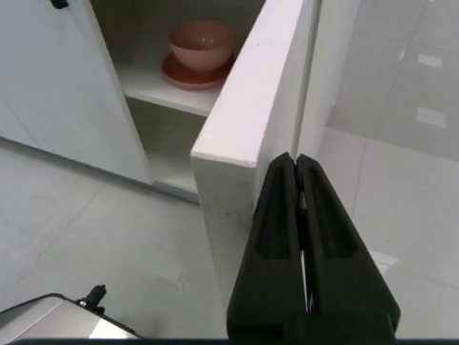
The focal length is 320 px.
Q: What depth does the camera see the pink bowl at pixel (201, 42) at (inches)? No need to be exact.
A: 28
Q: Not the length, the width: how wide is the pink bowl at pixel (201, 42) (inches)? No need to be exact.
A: 5
